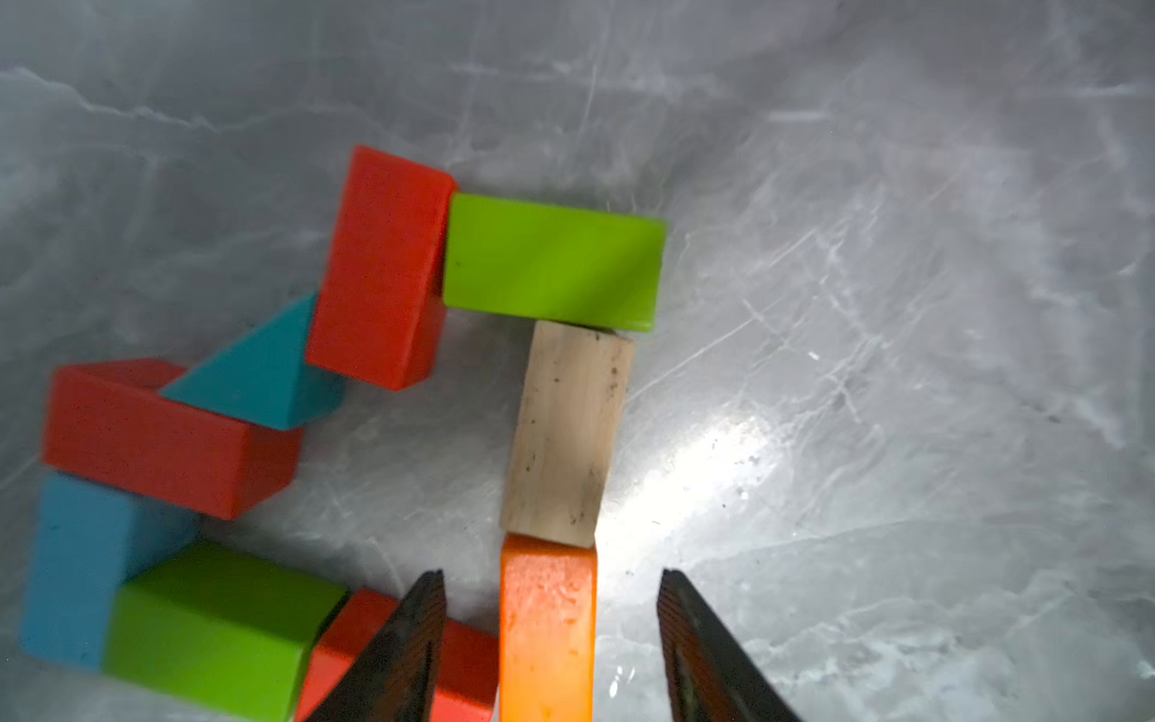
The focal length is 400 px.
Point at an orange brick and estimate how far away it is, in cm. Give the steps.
Position in the image: (547, 573)
Edges: (500, 627), (595, 629)
Span in the image = sqrt((595 - 500)**2 + (629 - 627)**2) = 95 px
Physical span ~ 2.9 cm
Distance from the camera = focal length * physical span / span in the image = 400 * 2.9 / 95 = 12.2 cm
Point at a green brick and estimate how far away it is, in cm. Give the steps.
Position in the image: (535, 262)
Edges: (446, 249), (659, 277)
Span in the image = sqrt((659 - 446)**2 + (277 - 249)**2) = 215 px
Physical span ~ 5.9 cm
Distance from the camera = focal length * physical span / span in the image = 400 * 5.9 / 215 = 11.0 cm
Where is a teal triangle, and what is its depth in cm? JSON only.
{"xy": [258, 384], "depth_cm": 11.7}
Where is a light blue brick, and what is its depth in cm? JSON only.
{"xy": [110, 532], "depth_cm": 12.1}
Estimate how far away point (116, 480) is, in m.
0.119
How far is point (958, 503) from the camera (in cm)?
14.5
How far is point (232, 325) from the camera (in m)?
0.143
